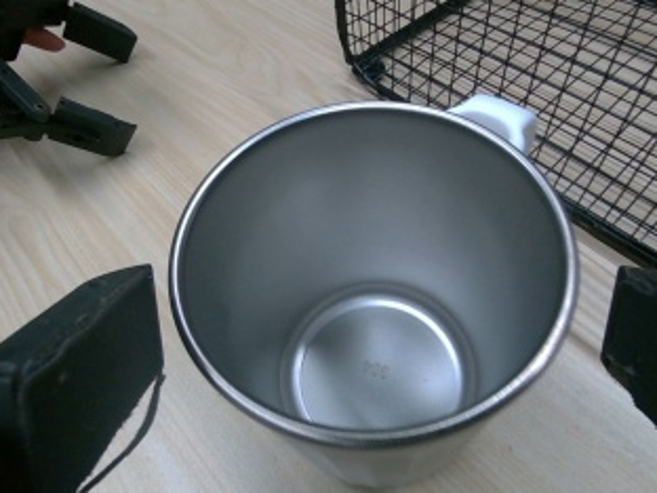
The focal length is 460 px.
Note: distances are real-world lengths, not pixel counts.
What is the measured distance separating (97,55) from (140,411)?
0.270 metres

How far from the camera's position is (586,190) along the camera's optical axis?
0.686 ft

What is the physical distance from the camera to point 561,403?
16.8cm

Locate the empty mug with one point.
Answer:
(373, 302)

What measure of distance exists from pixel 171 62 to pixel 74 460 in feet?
1.024

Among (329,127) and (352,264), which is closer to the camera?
(329,127)

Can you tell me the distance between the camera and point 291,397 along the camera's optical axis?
0.554ft

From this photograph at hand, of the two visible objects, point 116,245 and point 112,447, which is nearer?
point 112,447

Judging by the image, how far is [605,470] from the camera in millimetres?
154

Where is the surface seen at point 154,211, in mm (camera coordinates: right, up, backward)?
(-93, 19, -247)

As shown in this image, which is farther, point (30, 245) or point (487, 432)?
point (30, 245)

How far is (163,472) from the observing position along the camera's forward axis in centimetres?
17.2

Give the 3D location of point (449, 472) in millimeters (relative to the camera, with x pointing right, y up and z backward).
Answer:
(43, -80, -160)

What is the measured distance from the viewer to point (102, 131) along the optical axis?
250 mm

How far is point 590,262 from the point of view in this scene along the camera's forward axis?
0.198 metres

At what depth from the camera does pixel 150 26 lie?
35.1 centimetres

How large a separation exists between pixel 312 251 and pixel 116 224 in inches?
5.36

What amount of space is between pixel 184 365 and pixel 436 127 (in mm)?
142

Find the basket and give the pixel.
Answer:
(634, 104)
